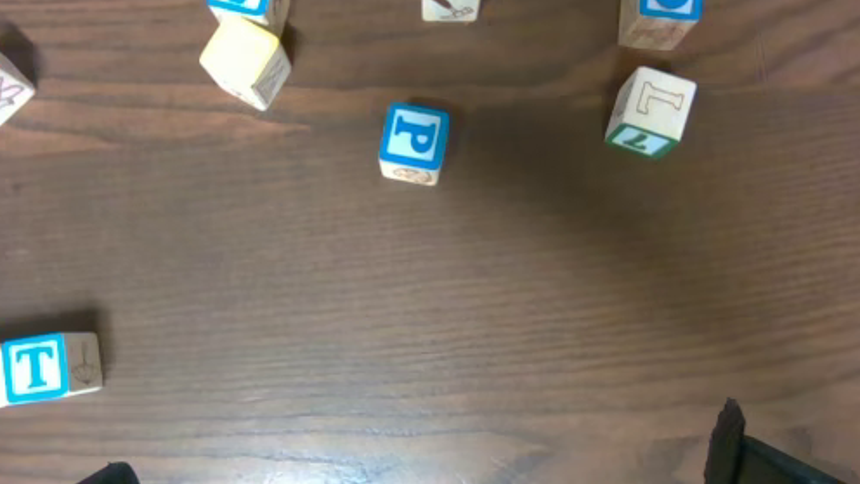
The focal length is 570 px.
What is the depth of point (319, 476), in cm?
29.2
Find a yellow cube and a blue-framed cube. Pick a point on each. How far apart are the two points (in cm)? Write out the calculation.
Yellow cube: at (245, 61), depth ≈ 27.5 cm
Blue-framed cube: at (415, 130), depth ≈ 27.3 cm
Gap in the image plane ≈ 9.1 cm
Depth gap = 27.5 − 27.3 = 0.2 cm
Distance = √(gap in the image plane² + depth gap²) = √(9.1² + 0.2²) = 9.1 cm
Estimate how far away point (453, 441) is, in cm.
29.3
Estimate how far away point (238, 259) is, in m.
0.300
